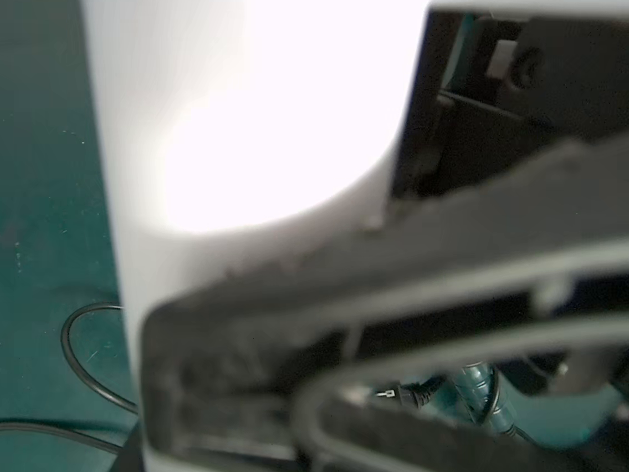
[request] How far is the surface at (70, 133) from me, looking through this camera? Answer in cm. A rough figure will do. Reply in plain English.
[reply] The surface at (70, 133) lies at roughly 25 centimetres from the camera.
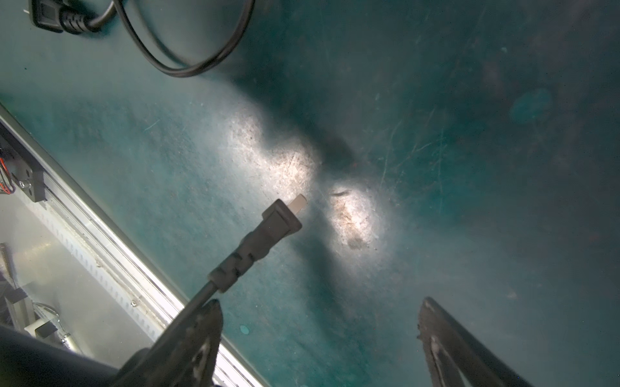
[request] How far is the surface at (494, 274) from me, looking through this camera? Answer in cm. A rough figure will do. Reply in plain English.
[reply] The surface at (494, 274) lies at roughly 12 centimetres from the camera.
